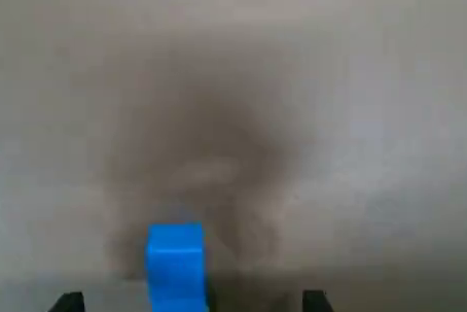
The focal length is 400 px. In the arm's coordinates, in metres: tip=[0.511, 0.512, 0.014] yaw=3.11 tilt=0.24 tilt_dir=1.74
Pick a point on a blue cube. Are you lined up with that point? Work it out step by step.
Blue cube: pixel (174, 268)
Spot straight below the gripper: (197, 295)
Offset right in the picture ≈ -0.007 m
Offset up in the picture ≈ 0.027 m
Picture right, in the arm's axes = (cos(yaw), sin(yaw)) = (cos(3.11), sin(3.11)) = (-1.000, 0.032)
Picture up, in the arm's axes = (-sin(yaw), cos(yaw)) = (-0.032, -1.000)
Move = offset right × picture right + offset up × picture up = -0.007 × (-1.000, 0.032) + 0.027 × (-0.032, -1.000) = (0.006, -0.027) m
Target = tip + move = (0.511, 0.512) + (0.006, -0.027) = (0.517, 0.485) m
Length of the move = √(0.006² + (-0.027)²) = 0.028 m
Lined up (within 0.02 m)? 0.028 ≥ 0.02, so no
